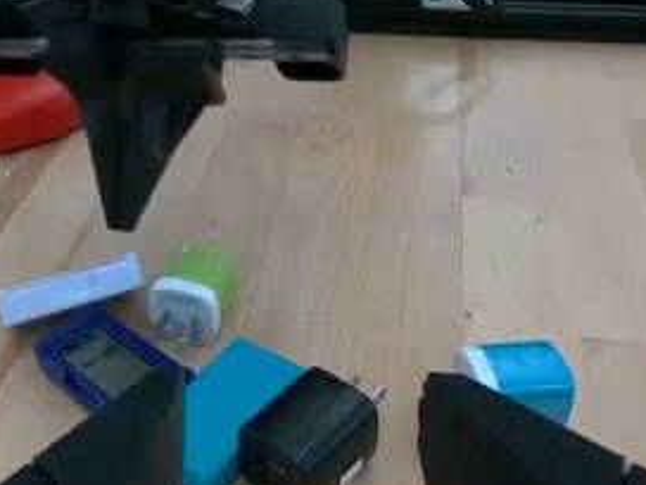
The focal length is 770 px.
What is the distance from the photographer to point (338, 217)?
1.322ft

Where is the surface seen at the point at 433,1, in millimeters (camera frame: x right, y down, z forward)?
(78, -176, 585)

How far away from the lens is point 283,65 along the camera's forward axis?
0.35 metres

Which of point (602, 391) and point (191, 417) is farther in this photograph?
point (602, 391)

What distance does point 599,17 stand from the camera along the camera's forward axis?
0.57m

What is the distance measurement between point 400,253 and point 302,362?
88mm

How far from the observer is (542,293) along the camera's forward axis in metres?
0.36

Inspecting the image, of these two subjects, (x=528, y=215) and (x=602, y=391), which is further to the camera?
(x=528, y=215)

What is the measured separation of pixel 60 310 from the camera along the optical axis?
0.33 m

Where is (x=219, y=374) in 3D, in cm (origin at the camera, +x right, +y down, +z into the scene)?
(-4.0, 5.0, 29.0)

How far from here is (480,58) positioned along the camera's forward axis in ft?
1.83

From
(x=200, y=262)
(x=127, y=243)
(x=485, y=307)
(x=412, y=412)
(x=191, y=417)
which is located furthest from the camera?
(x=127, y=243)

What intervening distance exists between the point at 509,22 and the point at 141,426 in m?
0.55

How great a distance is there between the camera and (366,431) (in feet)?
0.87

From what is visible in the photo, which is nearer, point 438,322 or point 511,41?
point 438,322

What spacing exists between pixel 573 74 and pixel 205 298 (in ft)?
1.11

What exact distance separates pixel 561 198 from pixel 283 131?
0.532 feet

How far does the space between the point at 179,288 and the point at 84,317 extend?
0.04 meters

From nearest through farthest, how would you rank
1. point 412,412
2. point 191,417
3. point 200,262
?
point 191,417 → point 412,412 → point 200,262

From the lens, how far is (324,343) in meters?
0.33

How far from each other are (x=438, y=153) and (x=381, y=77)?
10.3cm

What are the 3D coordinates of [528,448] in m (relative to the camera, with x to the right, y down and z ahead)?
(0.021, 0.021, 0.081)

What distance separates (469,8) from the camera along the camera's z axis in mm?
578
